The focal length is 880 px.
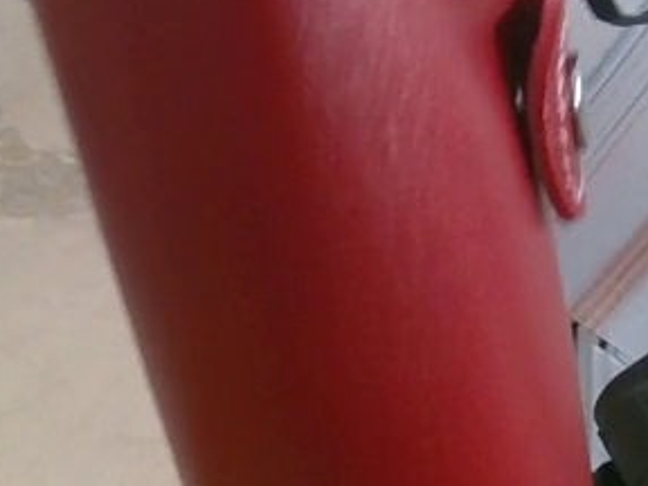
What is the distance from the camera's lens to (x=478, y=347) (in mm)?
66

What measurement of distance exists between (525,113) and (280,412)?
1.38 inches

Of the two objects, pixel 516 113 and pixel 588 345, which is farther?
pixel 588 345

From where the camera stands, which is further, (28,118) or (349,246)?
(28,118)

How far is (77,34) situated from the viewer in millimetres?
60

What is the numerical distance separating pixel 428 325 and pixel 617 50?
65.4 centimetres

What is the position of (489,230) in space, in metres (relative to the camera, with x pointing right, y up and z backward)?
(0.013, 0.001, -0.068)

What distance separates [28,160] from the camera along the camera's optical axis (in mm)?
525

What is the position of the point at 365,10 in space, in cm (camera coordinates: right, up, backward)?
(0.3, 1.6, -6.0)

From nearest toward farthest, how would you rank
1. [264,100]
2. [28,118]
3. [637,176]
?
[264,100] < [28,118] < [637,176]

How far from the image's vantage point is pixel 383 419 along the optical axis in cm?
6.4

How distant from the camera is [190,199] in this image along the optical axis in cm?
6.1

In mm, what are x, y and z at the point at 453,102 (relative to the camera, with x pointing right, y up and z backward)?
(10, 10, -65)

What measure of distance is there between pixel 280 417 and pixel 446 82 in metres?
0.027

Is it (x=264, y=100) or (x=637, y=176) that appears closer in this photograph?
(x=264, y=100)

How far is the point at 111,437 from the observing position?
0.390 meters

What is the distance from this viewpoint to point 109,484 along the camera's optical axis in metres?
0.369

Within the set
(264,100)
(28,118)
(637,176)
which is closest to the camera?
(264,100)

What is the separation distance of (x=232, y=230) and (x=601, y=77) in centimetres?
66.3

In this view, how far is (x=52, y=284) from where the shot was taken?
0.451 metres

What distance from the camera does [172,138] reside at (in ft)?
0.196

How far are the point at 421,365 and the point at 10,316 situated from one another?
0.389 metres
